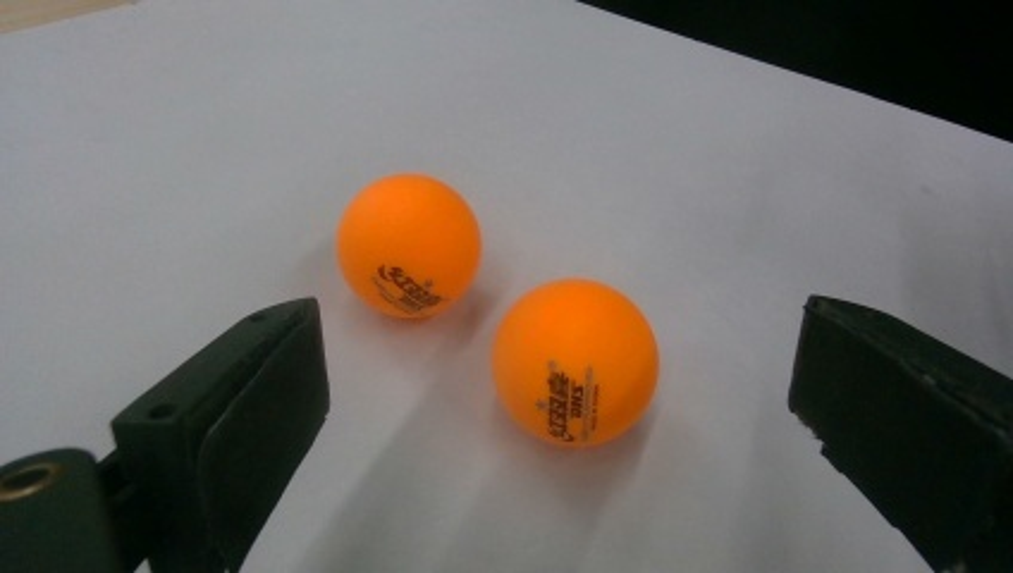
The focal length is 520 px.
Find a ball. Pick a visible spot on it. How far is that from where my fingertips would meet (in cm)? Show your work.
Where the fingertips would meet: at (551, 321), depth ≈ 11.4 cm
Ball: at (574, 347), depth ≈ 10.9 cm
Ahead = object depth − fingertip depth = 10.9 − 11.4 = -0.5 cm
Right of the fingertips ≈ 0.5 cm
Down from the fingertips ≈ 0.5 cm
Straight-line distance = √(ahead² + right² + down²) = √((-0.5)² + 0.5² + 0.5²) = 0.9 cm
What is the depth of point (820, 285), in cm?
18.6
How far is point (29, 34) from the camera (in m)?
0.236
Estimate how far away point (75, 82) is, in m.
0.216
